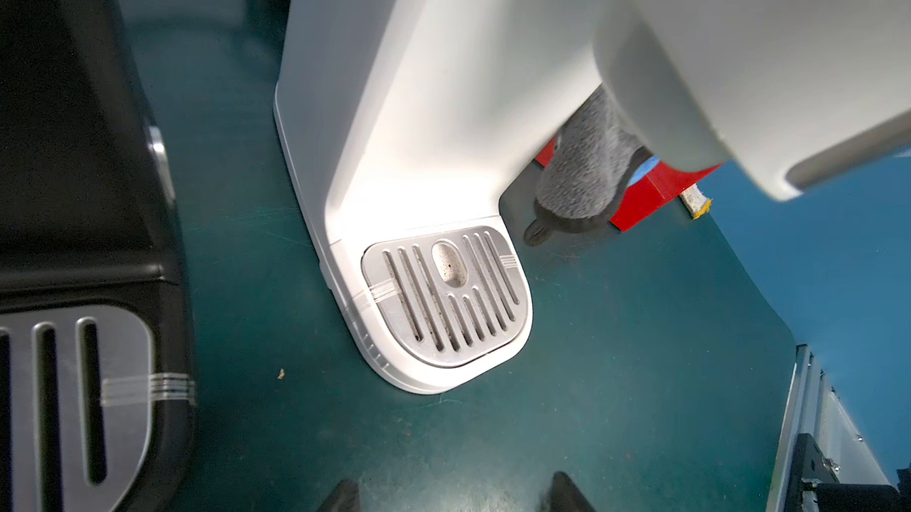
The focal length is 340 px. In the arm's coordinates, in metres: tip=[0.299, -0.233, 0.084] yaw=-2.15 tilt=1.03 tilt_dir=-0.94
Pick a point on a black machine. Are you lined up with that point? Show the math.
Black machine: pixel (85, 382)
Going straight down, the gripper lands at: (373, 458)
Error right in the picture ≈ -0.098 m
Error up in the picture ≈ 0.021 m
Picture right, in the arm's axes = (cos(yaw), sin(yaw)) = (cos(-2.15), sin(-2.15)) = (-0.547, -0.837)
Picture up, in the arm's axes = (-sin(yaw), cos(yaw)) = (0.837, -0.547)
Move = error right × picture right + error up × picture up = -0.098 × (-0.547, -0.837) + 0.021 × (0.837, -0.547) = (0.071, 0.071) m
Target = tip + move = (0.299, -0.233) + (0.071, 0.071) = (0.370, -0.162) m
Distance to move = √(0.071² + 0.071²) = 0.100 m
Lined up (within 0.02 m)? 0.100 ≥ 0.02, so no
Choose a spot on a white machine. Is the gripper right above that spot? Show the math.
White machine: pixel (775, 67)
Going straight down, the gripper lands at: (373, 458)
Error right in the picture ≈ 0.017 m
Error up in the picture ≈ 0.061 m
Picture right, in the arm's axes = (cos(yaw), sin(yaw)) = (cos(-2.15), sin(-2.15)) = (-0.547, -0.837)
Picture up, in the arm's axes = (-sin(yaw), cos(yaw)) = (0.837, -0.547)
Move = error right × picture right + error up × picture up = 0.017 × (-0.547, -0.837) + 0.061 × (0.837, -0.547) = (0.042, -0.048) m
Target = tip + move = (0.299, -0.233) + (0.042, -0.048) = (0.341, -0.281) m
Distance to move = √(0.042² + (-0.048)²) = 0.064 m
Lined up (within 0.02 m)? 0.064 ≥ 0.02, so no
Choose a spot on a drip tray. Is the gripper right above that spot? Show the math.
Drip tray: pixel (446, 282)
Going straight down, the gripper lands at: (373, 458)
Error right in the picture ≈ 0.026 m
Error up in the picture ≈ 0.078 m
Picture right, in the arm's axes = (cos(yaw), sin(yaw)) = (cos(-2.15), sin(-2.15)) = (-0.547, -0.837)
Picture up, in the arm's axes = (-sin(yaw), cos(yaw)) = (0.837, -0.547)
Move = error right × picture right + error up × picture up = 0.026 × (-0.547, -0.837) + 0.078 × (0.837, -0.547) = (0.051, -0.064) m
Target = tip + move = (0.299, -0.233) + (0.051, -0.064) = (0.350, -0.297) m
Distance to move = √(0.051² + (-0.064)²) = 0.082 m
Lined up (within 0.02 m)? 0.082 ≥ 0.02, so no
